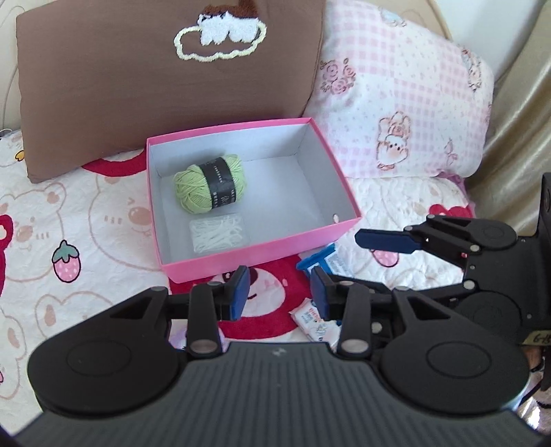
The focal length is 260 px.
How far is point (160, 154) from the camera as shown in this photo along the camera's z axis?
38.1 centimetres

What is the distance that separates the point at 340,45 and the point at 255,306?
1.592 ft

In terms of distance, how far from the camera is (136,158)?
44.0 centimetres

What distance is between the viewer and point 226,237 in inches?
15.27

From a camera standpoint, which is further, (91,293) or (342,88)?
(342,88)

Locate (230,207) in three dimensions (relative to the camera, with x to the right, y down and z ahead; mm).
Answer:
(-81, -9, 437)

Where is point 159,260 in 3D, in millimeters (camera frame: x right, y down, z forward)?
(-136, 55, 270)

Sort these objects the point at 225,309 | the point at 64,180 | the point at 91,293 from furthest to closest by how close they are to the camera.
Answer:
the point at 64,180 > the point at 91,293 > the point at 225,309

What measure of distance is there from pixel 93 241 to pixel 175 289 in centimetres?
17.0

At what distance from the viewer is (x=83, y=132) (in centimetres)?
35.1

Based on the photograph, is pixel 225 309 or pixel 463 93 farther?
pixel 463 93

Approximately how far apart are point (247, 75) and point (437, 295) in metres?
0.421

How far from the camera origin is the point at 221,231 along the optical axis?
0.391 meters

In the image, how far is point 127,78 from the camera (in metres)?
0.332

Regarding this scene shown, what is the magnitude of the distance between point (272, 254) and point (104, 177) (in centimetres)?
35.0

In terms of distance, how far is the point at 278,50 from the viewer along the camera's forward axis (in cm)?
37.8

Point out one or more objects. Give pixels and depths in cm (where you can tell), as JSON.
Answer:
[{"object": "white tissue packet", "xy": [311, 322], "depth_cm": 35.8}, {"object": "green yarn ball", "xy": [203, 183], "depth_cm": 37.0}, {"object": "bedspread", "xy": [69, 222], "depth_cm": 35.0}, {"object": "blue packet", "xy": [324, 262]}, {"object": "brown pillow", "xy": [137, 78], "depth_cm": 34.0}, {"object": "pink checked pillow", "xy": [406, 102], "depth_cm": 47.7}]

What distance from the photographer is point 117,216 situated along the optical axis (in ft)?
1.264
